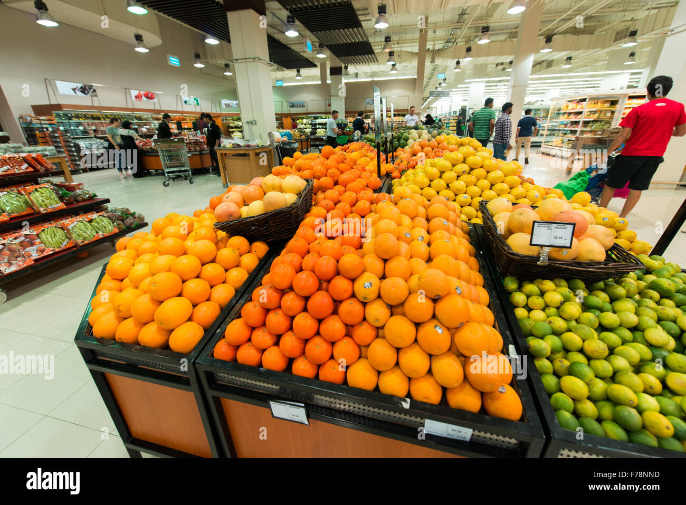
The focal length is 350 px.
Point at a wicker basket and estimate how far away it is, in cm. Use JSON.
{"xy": [555, 267], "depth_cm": 99.9}
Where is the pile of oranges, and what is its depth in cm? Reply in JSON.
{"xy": [381, 306], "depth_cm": 89.9}
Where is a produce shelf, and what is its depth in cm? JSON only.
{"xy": [360, 408], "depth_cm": 86.1}
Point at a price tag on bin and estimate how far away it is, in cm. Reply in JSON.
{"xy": [551, 237], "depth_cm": 93.2}
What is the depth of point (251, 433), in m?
1.022
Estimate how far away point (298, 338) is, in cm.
93.2
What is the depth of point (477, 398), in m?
0.795
